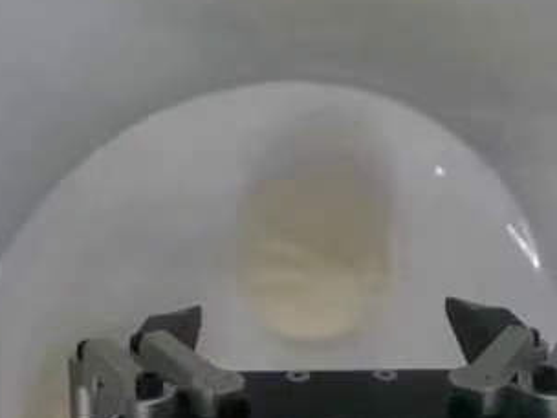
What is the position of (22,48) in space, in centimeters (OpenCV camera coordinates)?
(-11.6, -7.3, 27.4)

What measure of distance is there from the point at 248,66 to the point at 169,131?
0.057 m

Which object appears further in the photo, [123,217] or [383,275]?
[383,275]

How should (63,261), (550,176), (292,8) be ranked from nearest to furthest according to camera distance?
1. (63,261)
2. (292,8)
3. (550,176)

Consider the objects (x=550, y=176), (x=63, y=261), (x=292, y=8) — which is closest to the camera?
(x=63, y=261)

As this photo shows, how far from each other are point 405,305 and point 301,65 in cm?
14.1

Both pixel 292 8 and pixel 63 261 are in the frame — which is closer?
pixel 63 261

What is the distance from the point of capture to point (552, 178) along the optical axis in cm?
36.6

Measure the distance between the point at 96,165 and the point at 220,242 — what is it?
0.070m

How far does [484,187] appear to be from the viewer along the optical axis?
32.6cm

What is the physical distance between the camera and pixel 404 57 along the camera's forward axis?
33.3 centimetres

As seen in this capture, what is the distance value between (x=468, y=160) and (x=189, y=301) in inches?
6.42

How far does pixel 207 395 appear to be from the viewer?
154mm

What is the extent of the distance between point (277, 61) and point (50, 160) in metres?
0.122

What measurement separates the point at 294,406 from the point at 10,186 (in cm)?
18.1

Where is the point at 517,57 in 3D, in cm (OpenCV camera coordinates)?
(14.5, -9.2, 35.6)

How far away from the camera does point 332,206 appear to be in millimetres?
314

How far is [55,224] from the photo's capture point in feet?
0.872

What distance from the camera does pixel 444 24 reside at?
341mm

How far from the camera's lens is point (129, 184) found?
278mm

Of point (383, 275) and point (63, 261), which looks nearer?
point (63, 261)

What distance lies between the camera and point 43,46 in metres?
0.277

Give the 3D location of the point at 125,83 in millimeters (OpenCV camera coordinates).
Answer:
(-73, -60, 288)
